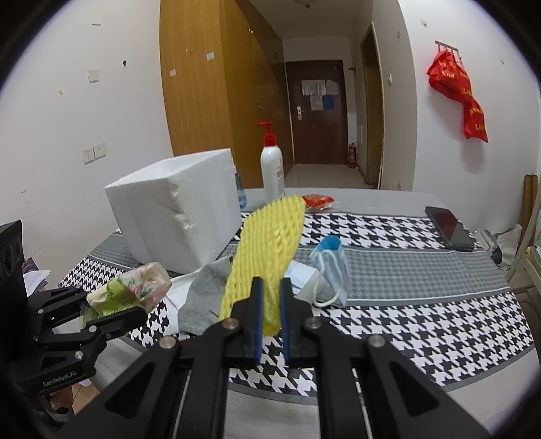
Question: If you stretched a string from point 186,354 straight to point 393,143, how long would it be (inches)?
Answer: 75.4 in.

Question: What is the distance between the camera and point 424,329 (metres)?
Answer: 0.171 m.

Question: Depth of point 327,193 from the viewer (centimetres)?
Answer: 52.9 cm.

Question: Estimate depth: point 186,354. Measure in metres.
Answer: 0.064 m.

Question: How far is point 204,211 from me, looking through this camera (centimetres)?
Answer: 29.4 cm.

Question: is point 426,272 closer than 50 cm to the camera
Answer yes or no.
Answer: Yes.

